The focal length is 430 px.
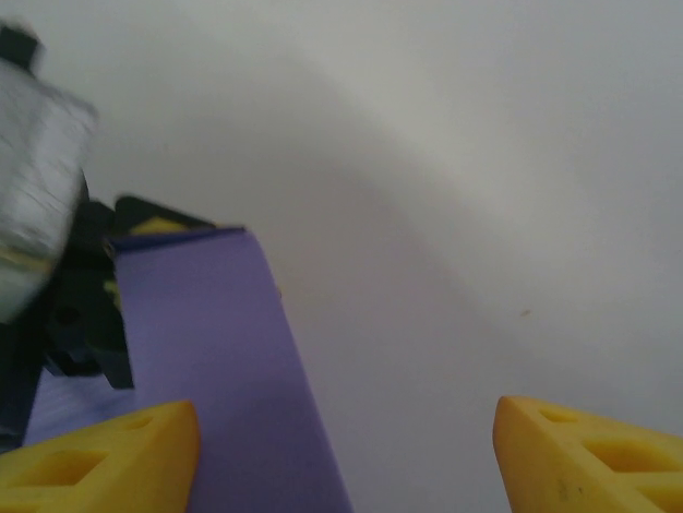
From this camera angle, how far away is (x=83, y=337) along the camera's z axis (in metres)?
0.129

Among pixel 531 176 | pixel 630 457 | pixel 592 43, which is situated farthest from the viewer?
pixel 592 43

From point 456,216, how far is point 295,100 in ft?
0.413

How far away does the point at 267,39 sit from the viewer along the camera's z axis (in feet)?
0.958

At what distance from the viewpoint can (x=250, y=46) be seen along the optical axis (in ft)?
0.955

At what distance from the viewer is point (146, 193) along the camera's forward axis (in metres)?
0.253

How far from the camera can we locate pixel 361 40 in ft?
0.934

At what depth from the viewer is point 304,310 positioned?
21.9 centimetres

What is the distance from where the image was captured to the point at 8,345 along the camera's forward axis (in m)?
0.113

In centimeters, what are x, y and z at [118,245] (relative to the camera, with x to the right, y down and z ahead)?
(-6.3, -0.3, 11.9)

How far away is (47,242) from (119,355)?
2.72 inches

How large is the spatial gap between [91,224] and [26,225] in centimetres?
7.1

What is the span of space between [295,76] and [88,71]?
0.148 meters

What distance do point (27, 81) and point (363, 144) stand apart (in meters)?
0.192

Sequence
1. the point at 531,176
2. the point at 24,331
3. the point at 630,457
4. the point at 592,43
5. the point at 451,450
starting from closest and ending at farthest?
the point at 630,457
the point at 24,331
the point at 451,450
the point at 531,176
the point at 592,43

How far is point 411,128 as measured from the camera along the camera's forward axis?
0.255 m

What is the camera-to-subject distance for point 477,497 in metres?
0.182

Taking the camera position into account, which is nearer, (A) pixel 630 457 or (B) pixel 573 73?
(A) pixel 630 457

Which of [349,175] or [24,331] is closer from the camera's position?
[24,331]

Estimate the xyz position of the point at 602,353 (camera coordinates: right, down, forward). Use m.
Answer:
(0.123, 0.046, 0.199)

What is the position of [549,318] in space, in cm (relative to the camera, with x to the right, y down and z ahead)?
(10.2, 3.0, 20.7)

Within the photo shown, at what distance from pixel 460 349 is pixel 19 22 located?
39.0 centimetres

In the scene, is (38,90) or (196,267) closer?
(38,90)
